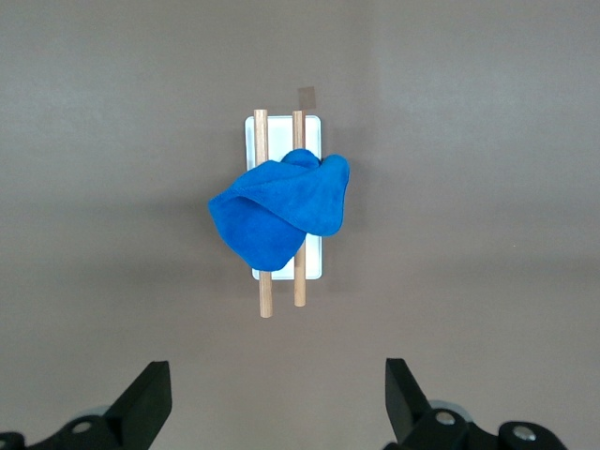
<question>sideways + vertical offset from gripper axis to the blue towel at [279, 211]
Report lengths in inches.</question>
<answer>0.5 in to the left / 2.4 in up.</answer>
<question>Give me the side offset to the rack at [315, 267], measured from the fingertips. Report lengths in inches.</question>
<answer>1.1 in to the right.</answer>
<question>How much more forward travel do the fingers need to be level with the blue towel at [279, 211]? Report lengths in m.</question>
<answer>0.205 m.</answer>
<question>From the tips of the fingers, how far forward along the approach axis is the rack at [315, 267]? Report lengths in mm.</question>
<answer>385 mm.</answer>
